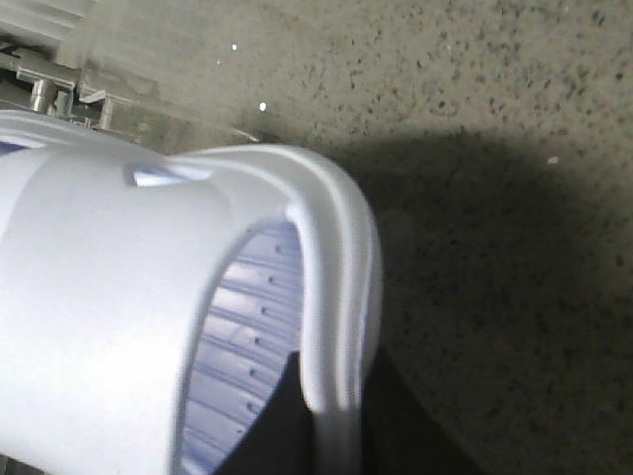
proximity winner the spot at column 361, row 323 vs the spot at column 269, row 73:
spot at column 361, row 323
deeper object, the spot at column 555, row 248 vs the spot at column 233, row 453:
spot at column 555, row 248
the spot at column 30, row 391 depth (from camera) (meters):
0.129
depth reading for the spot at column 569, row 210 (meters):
0.152
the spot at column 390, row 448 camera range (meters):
0.077
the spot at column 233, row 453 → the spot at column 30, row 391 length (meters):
0.070
